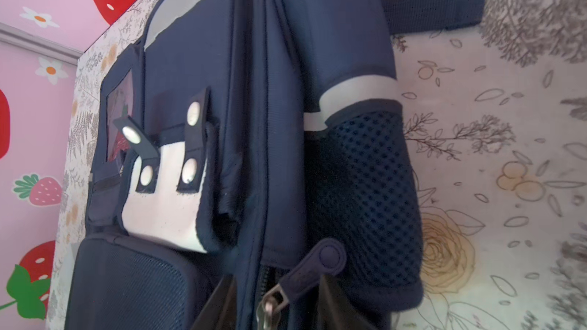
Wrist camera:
Query: Is the bag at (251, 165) higher or lower than the gripper's aim point in the wrist camera, and by what distance in inches? Number only. Count up as positive.
Result: 1.0
Query: if the hand moves 0.9 inches straight ahead, does it still fall short of the bag
Yes or no?
Result: Yes.
Query: In which direction and by how much should the end effector translate sideways to align with the bag in inches? Number only. Count right as positive.
Result: -0.5
